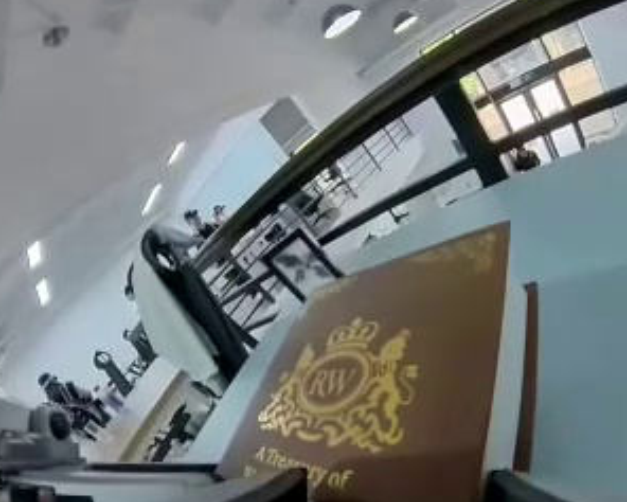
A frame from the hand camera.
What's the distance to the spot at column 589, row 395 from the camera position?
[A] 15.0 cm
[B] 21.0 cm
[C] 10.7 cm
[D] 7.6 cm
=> [A] 15.0 cm
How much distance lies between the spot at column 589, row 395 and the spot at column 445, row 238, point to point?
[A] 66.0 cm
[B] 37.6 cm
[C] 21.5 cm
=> [B] 37.6 cm
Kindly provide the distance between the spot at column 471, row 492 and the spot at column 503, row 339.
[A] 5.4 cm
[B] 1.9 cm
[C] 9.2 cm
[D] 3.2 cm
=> [A] 5.4 cm
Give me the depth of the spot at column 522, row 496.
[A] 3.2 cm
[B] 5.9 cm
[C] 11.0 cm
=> [B] 5.9 cm
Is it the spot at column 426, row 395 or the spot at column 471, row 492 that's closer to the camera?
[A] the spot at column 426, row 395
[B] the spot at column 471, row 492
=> [B] the spot at column 471, row 492
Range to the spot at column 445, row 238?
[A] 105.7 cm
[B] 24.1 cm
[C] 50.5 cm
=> [C] 50.5 cm
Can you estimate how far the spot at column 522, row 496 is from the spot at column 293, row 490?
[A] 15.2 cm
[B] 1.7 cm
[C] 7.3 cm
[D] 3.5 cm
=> [C] 7.3 cm
